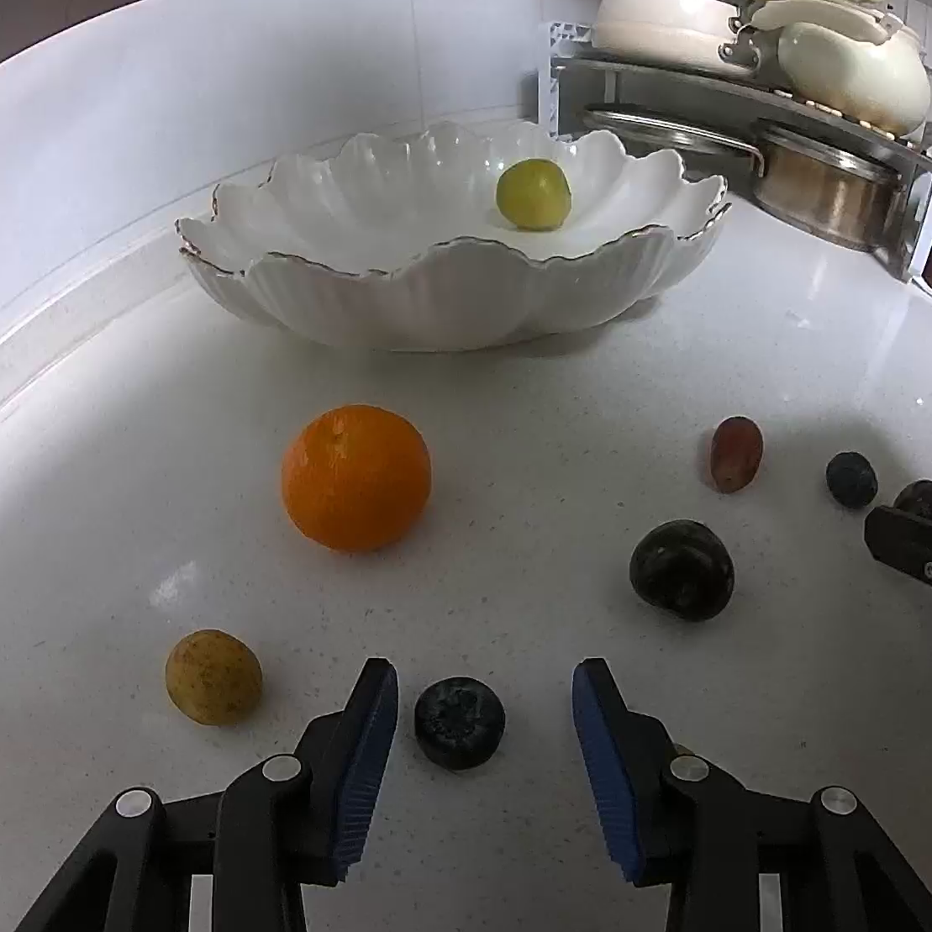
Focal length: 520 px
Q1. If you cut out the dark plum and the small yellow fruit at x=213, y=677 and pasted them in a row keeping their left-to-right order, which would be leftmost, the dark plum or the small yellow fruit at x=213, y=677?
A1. the small yellow fruit

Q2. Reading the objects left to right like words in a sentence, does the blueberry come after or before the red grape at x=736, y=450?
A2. before

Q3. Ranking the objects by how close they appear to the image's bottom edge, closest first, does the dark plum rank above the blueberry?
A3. no

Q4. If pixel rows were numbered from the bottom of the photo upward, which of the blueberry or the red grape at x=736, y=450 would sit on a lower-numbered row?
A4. the blueberry

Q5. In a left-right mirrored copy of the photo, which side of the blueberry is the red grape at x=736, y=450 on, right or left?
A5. left

